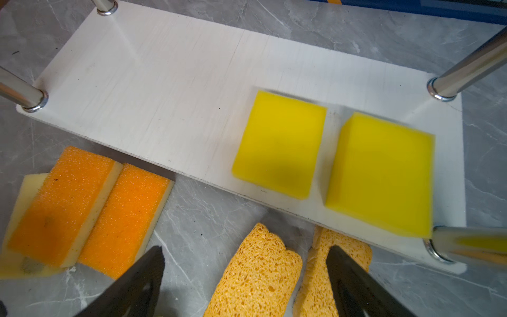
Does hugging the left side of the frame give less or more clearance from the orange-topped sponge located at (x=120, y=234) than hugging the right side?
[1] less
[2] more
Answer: 1
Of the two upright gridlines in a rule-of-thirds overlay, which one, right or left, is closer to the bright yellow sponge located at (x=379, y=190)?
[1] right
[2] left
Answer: 1
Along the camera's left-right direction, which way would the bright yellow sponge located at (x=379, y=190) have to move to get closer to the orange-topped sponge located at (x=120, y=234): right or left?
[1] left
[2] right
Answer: 1
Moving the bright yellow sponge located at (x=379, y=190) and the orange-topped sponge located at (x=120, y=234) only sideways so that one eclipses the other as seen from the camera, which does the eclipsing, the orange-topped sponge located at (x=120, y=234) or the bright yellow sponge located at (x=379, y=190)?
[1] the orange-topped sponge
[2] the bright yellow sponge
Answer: 2
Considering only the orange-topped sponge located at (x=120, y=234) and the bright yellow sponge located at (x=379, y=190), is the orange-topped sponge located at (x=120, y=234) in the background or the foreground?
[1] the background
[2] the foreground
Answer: 1
